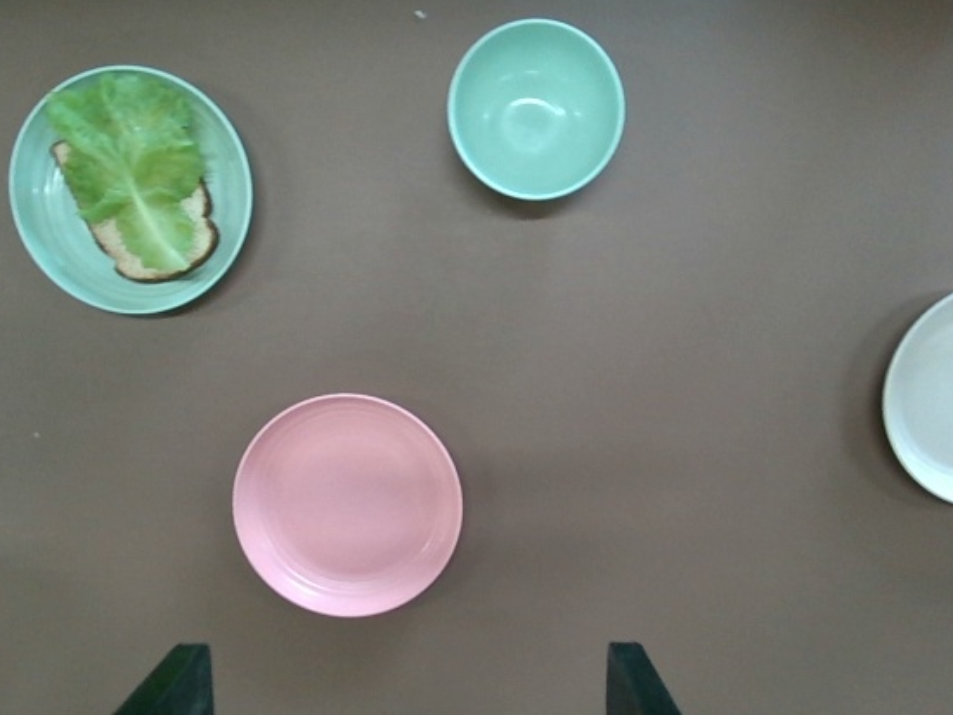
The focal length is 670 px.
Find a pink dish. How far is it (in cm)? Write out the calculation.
Pixel: (347, 504)
Edges: (266, 424), (428, 586)
Size in pixels = √((428 − 266)² + (586 − 424)²) = 229 px
Actual size ≈ 19.9 cm
Depth = focal length × actual size ÷ size in pixels = 670 × 19.9 ÷ 229 = 58.2 cm
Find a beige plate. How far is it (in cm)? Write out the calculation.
Pixel: (952, 393)
Edges: (942, 300), (942, 497)
Size in pixels = 497 − 300 = 197 px
Actual size ≈ 16.8 cm
Depth = focal length × actual size ÷ size in pixels = 670 × 16.8 ÷ 197 = 57.1 cm
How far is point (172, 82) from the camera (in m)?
0.539
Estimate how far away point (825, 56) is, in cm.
55.6
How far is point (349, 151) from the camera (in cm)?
56.9
